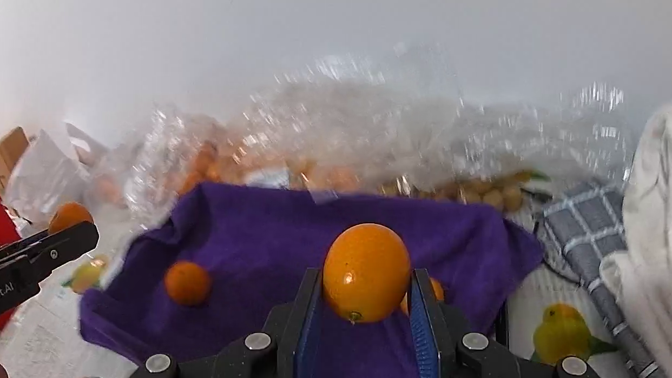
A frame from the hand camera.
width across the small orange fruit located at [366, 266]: 1 inch
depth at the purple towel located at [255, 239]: 13 inches
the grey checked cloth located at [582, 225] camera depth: 10 inches
